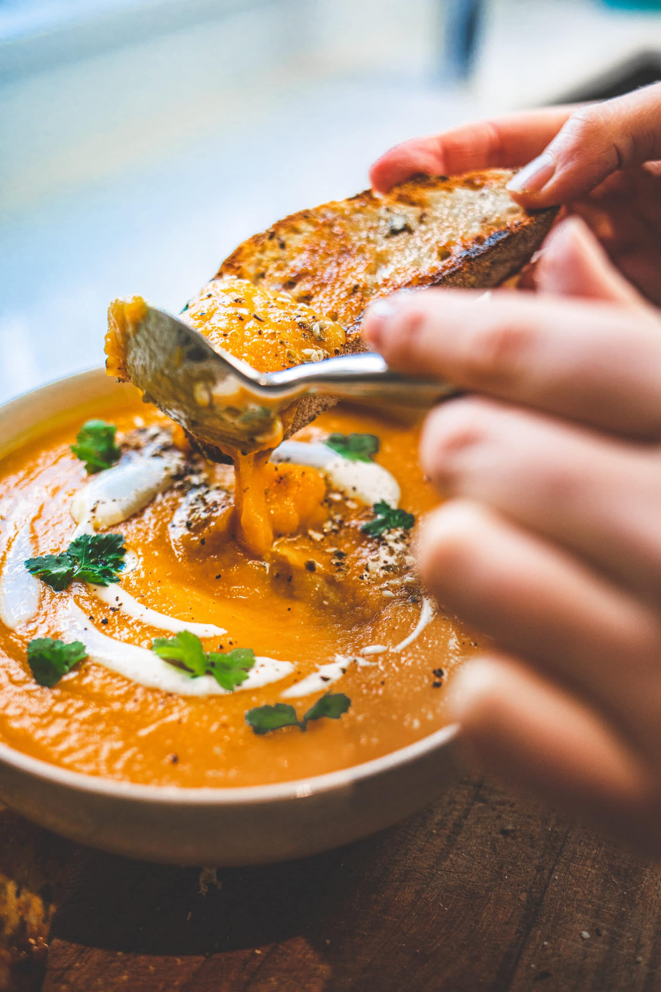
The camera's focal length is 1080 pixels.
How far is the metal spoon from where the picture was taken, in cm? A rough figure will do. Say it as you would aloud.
twenty-eight centimetres
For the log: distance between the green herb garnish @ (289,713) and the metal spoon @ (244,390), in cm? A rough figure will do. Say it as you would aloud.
nine centimetres
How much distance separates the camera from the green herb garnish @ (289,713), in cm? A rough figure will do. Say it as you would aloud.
thirty centimetres
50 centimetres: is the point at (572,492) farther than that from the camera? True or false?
false
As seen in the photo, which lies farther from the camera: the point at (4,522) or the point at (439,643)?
the point at (4,522)
